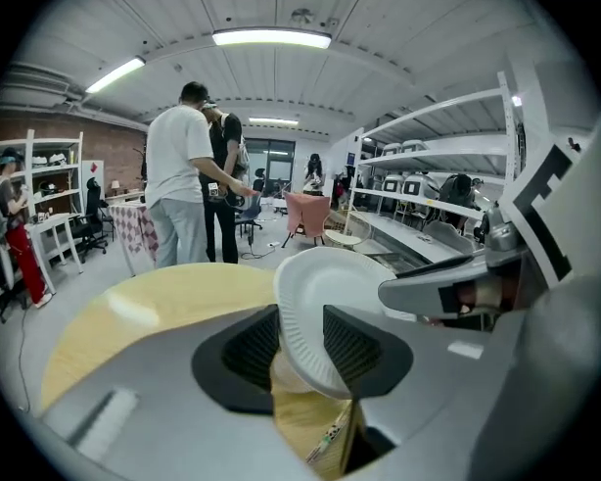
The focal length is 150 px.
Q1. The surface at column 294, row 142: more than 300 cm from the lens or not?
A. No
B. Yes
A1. B

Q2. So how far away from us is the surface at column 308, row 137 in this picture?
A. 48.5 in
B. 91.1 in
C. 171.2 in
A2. C

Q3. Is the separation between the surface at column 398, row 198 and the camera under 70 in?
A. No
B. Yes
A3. B

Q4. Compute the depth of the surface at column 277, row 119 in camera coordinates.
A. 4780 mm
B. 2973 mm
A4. B

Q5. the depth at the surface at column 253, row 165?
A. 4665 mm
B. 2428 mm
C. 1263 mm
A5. A

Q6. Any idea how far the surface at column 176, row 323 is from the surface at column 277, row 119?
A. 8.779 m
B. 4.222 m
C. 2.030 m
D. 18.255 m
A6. B

